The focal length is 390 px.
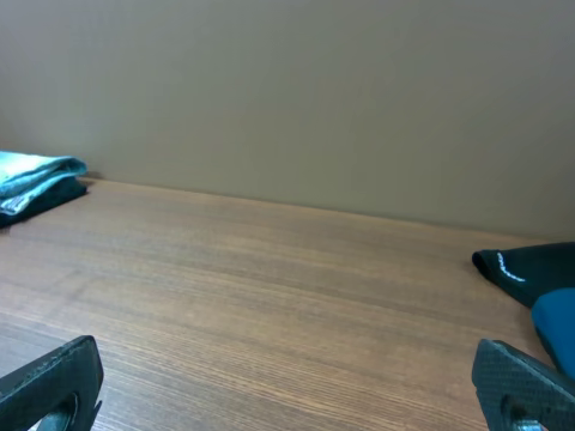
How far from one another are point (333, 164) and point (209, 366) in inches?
14.77

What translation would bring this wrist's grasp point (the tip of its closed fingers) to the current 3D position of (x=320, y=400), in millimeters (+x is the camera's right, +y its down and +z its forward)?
(25, 114, 216)

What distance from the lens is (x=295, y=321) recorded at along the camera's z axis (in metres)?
0.40

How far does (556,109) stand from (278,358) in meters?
0.46

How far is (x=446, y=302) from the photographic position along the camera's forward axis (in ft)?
1.40

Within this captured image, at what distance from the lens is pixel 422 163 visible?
569 mm

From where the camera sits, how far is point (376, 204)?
620 millimetres

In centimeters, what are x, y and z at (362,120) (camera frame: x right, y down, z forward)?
(11.1, -14.1, 57.2)

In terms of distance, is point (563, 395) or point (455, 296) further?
point (455, 296)

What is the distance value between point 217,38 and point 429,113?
0.33 meters

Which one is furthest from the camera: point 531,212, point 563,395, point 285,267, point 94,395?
point 531,212

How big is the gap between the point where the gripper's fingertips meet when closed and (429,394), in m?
0.27

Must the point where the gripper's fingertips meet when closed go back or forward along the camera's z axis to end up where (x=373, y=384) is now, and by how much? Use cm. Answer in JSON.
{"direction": "forward", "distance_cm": 22.9}

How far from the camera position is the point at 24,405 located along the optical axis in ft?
0.22

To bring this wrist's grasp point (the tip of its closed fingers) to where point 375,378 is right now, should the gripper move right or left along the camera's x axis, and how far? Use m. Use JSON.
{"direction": "right", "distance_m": 0.074}

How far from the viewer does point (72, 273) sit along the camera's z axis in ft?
1.57

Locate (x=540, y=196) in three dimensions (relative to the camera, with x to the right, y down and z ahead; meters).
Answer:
(0.357, -0.026, 0.535)

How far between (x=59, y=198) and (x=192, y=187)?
22.4 cm

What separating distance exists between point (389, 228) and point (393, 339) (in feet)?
0.81

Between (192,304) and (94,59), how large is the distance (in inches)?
20.04

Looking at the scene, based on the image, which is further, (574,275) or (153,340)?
(574,275)

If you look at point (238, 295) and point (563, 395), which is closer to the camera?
point (563, 395)

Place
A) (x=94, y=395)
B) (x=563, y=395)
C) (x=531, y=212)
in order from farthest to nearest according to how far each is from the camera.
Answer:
(x=531, y=212) → (x=94, y=395) → (x=563, y=395)

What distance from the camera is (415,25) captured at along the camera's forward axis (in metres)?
0.50

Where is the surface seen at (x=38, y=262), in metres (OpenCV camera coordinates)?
(-0.317, 0.060, 0.499)

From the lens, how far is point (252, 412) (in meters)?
0.30

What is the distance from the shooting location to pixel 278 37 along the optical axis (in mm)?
560
